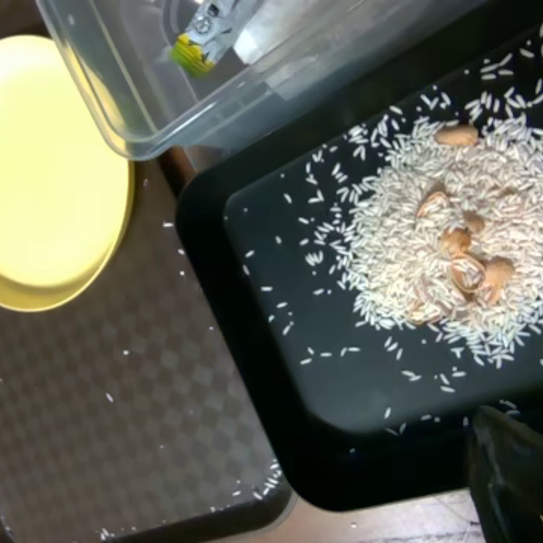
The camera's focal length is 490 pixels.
1. To look directly at the black tray near (x=353, y=466), should a person facing the camera head-on turn right or left? Format: JSON
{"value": "left"}
2. To move the black tray near (x=353, y=466) farther from the middle of the picture, which way would it have to go, right or left? Format: JSON
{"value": "right"}
